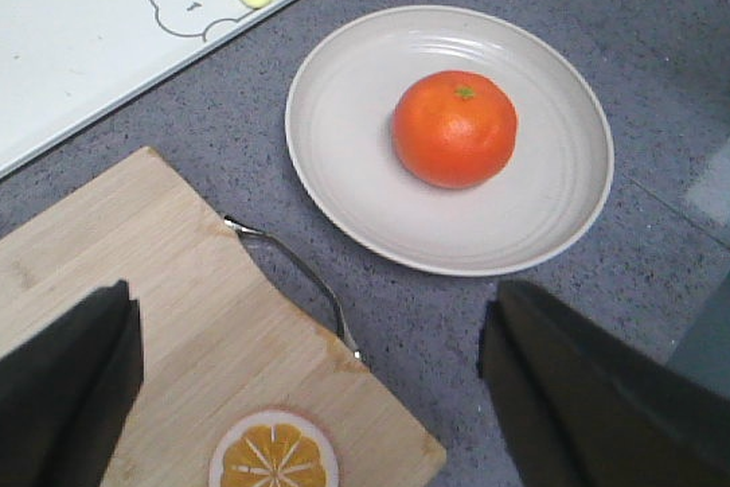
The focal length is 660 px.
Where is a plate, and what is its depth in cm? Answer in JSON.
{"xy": [502, 226], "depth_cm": 39.8}
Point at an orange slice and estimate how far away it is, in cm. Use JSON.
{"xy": [274, 468], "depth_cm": 30.3}
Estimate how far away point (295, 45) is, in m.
0.47
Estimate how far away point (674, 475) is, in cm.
6.7
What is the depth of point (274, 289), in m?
0.35
